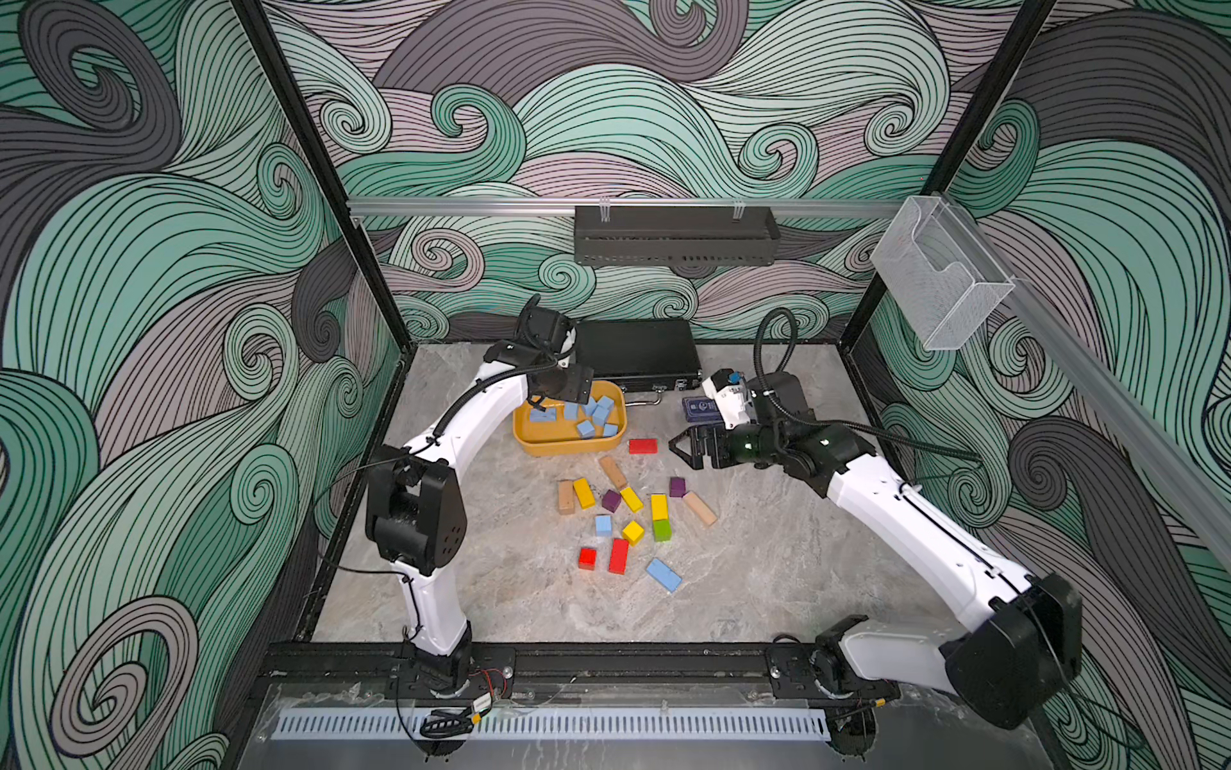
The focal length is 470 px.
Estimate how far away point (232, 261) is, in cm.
71.3
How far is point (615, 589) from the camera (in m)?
0.84
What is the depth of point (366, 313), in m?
1.10
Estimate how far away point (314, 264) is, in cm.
90.9
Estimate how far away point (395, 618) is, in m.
0.81
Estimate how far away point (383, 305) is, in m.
1.16
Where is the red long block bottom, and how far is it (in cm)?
(619, 547), 88.1 cm
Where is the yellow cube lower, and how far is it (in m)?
(633, 532), 0.884 m
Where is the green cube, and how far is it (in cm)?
(663, 531), 90.8 cm
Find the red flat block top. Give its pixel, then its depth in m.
(635, 444), 1.039 m
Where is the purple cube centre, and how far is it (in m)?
(611, 500), 0.931 m
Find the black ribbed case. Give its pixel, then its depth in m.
(608, 348), 1.181 m
